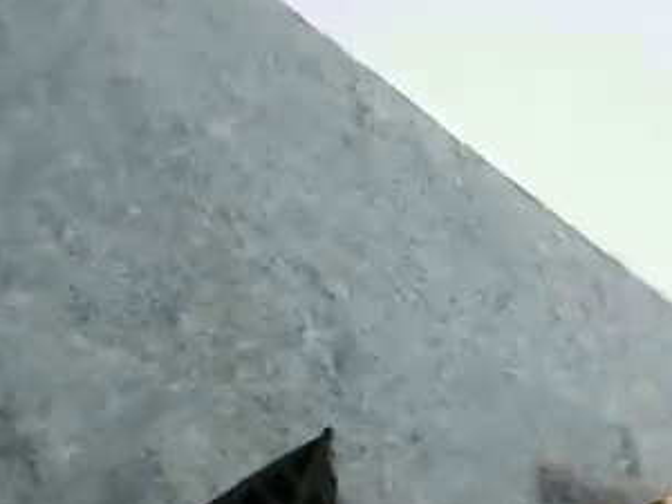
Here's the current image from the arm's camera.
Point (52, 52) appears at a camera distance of 33 cm.
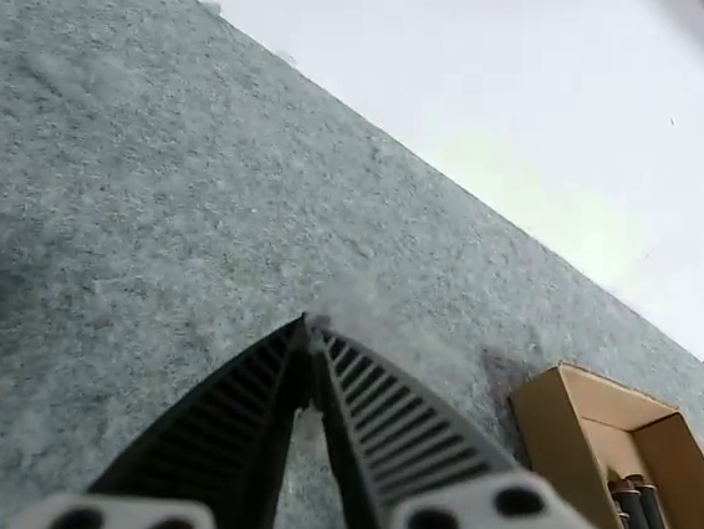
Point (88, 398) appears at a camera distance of 19 cm.
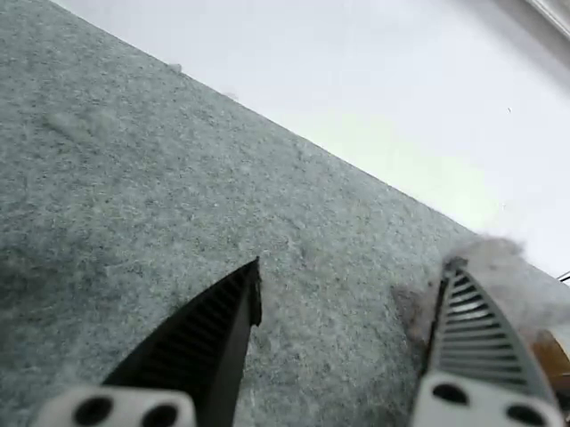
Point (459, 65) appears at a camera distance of 43 cm.
